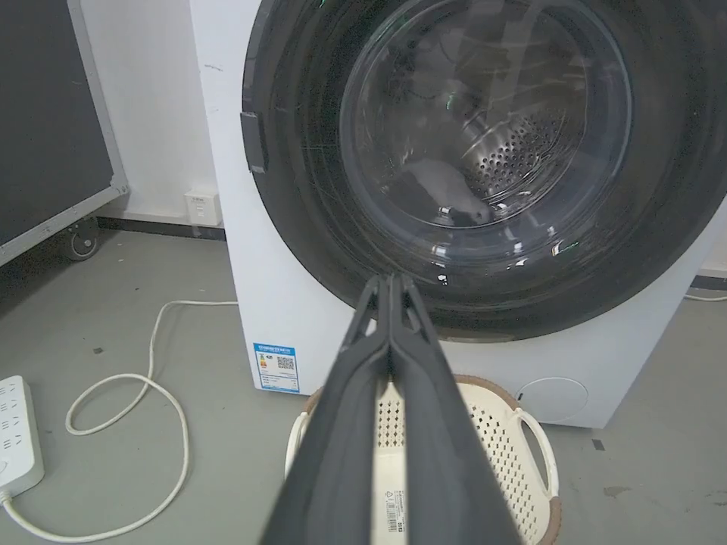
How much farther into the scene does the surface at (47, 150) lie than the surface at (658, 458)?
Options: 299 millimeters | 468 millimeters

299 millimeters

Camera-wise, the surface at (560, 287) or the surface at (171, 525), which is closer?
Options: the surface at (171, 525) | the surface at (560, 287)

the surface at (560, 287)

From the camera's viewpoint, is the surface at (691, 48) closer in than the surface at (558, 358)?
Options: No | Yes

Yes

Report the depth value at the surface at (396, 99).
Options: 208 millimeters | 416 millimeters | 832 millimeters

416 millimeters

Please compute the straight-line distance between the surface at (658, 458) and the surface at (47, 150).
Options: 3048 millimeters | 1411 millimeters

1411 millimeters

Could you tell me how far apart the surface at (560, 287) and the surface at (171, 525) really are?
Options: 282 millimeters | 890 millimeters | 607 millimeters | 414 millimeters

607 millimeters

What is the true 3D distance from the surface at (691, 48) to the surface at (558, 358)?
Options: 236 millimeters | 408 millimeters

408 millimeters

